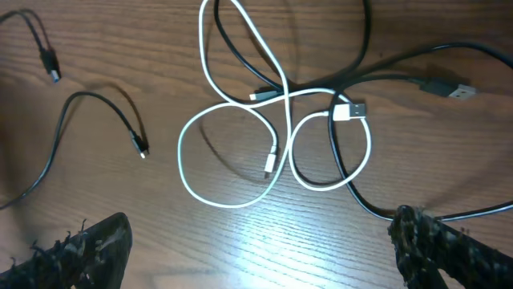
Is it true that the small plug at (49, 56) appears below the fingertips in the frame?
no
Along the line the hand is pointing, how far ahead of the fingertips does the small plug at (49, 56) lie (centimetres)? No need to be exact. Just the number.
28
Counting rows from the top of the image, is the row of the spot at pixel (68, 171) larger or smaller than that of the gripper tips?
smaller
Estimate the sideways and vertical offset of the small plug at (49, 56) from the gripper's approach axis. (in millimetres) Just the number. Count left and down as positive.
(273, -34)
